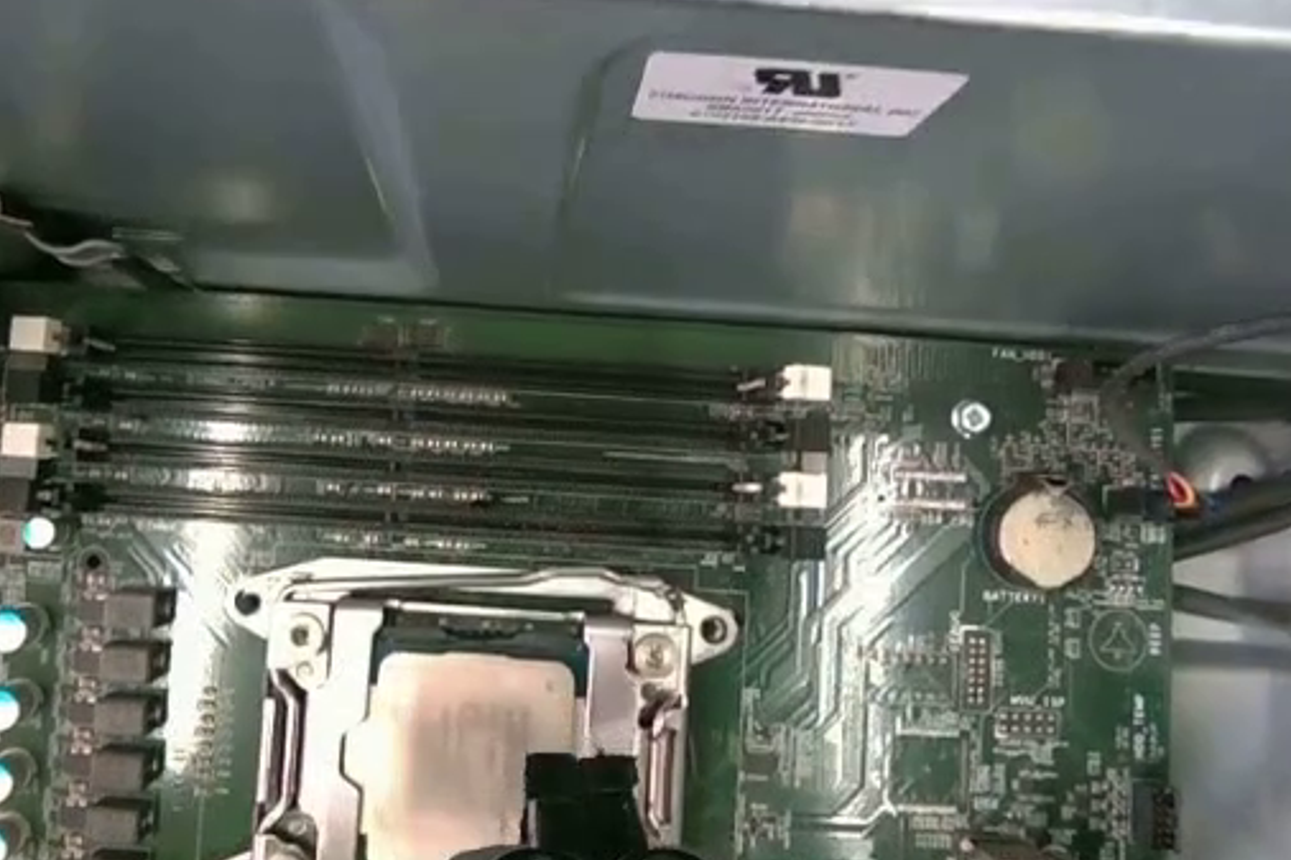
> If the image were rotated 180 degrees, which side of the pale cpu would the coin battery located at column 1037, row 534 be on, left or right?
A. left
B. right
A.
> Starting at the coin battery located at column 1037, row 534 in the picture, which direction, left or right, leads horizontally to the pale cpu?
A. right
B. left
B.
